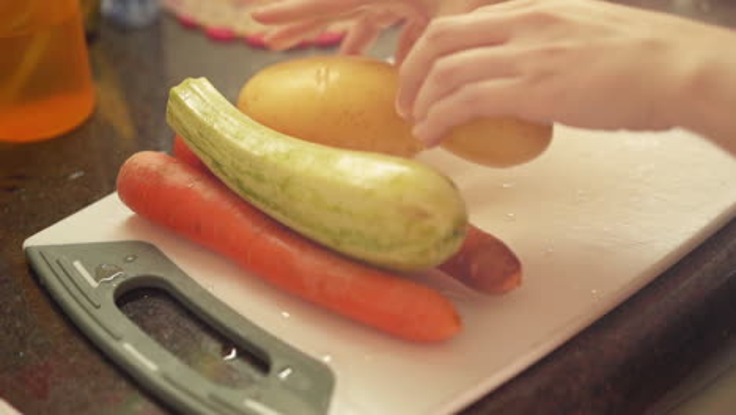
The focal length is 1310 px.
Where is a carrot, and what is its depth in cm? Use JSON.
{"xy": [463, 264], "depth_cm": 66.7}
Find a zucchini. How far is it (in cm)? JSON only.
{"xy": [324, 186], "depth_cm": 64.4}
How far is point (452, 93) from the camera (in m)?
0.646
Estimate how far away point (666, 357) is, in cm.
65.7
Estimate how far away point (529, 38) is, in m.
0.631
